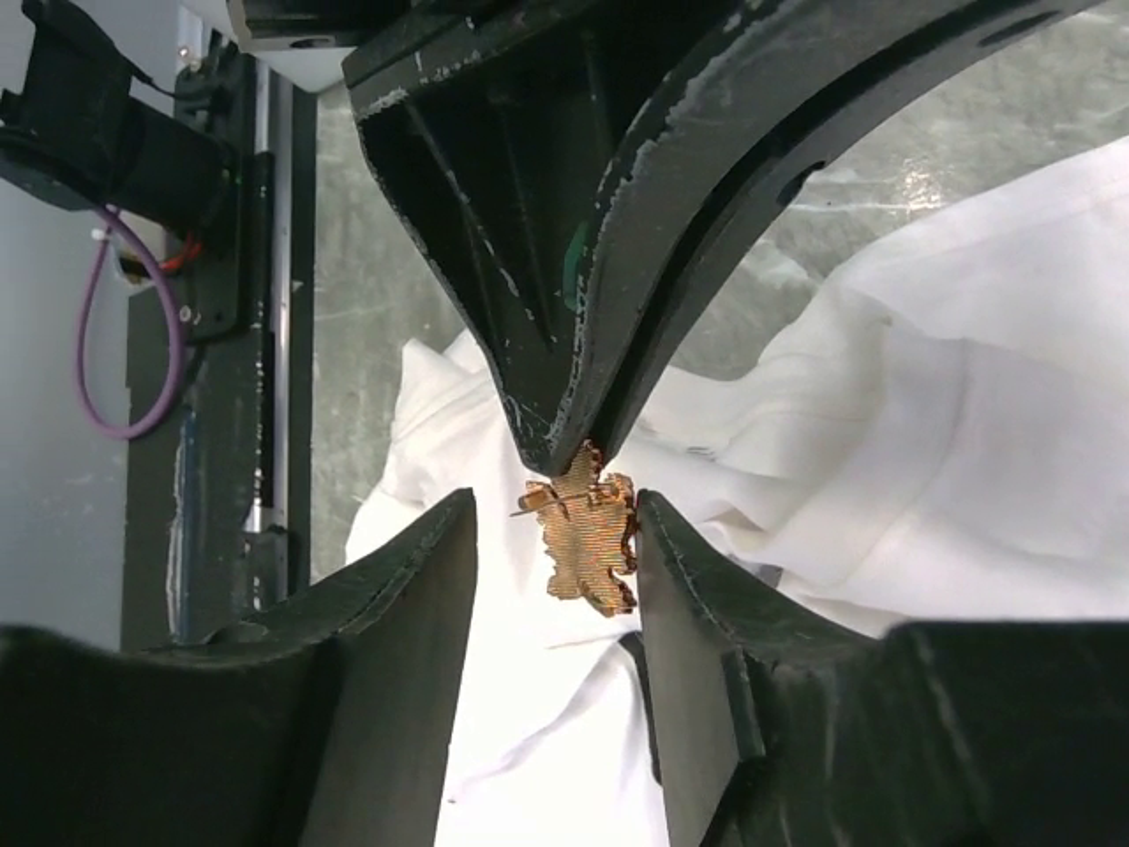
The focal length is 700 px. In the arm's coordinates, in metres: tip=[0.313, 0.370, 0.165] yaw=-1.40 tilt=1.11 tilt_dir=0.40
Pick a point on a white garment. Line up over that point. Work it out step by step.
White garment: pixel (919, 450)
Spot straight below the gripper: (553, 505)
Error right in the image ≈ 0.074 m
Error up in the image ≈ 0.018 m
Image right, in the arm's axes = (cos(yaw), sin(yaw)) = (cos(-1.40), sin(-1.40)) = (0.170, -0.985)
Image up, in the arm's axes = (-sin(yaw), cos(yaw)) = (0.985, 0.170)
Move = error right × image right + error up × image up = 0.074 × (0.170, -0.985) + 0.018 × (0.985, 0.170) = (0.030, -0.070) m
New position = tip + move = (0.313, 0.370) + (0.030, -0.070) = (0.343, 0.300) m
Distance to move = √(0.030² + (-0.070)²) = 0.076 m
Lined up before moving (within 0.02 m)? 0.076 ≥ 0.02, so no
